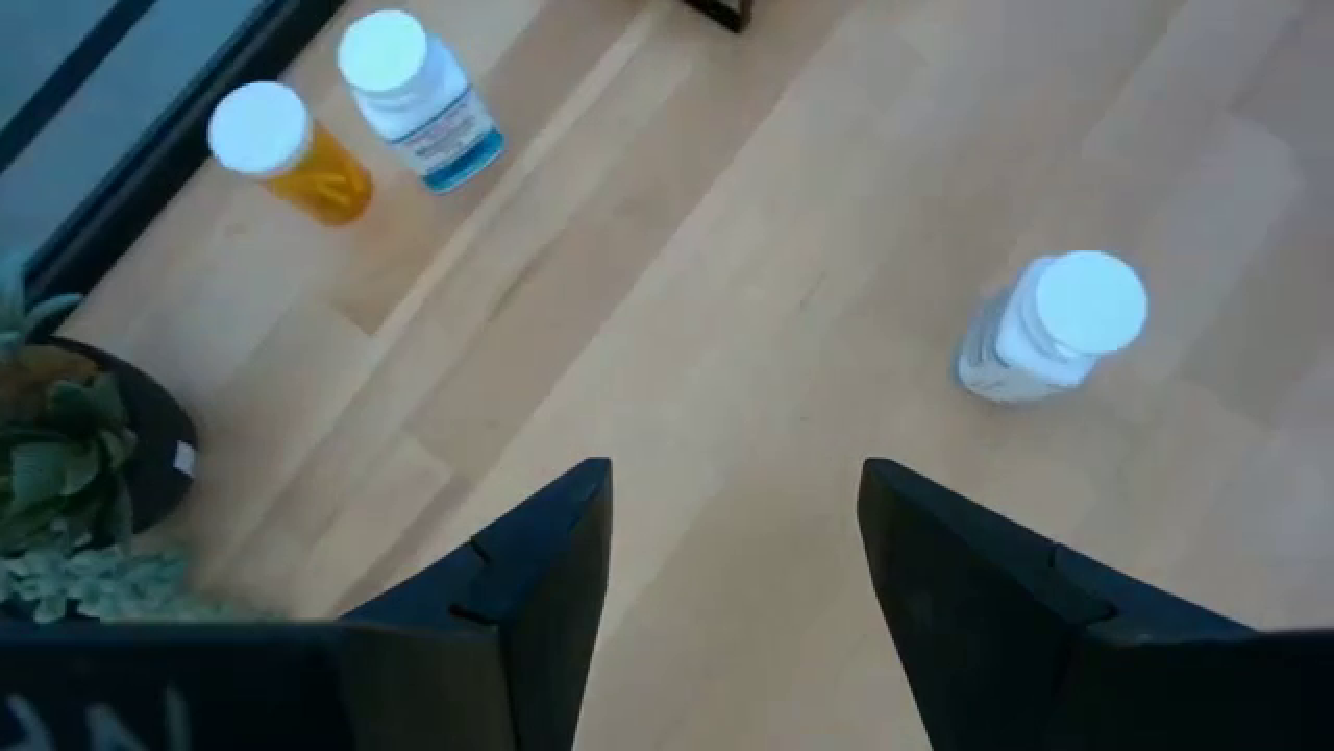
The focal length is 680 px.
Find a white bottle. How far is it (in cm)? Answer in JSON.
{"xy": [1068, 316], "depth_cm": 24.1}
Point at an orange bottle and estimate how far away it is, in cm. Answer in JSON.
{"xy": [272, 144], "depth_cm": 29.7}
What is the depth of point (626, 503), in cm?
32.4
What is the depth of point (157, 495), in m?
0.306
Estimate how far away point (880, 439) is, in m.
0.320
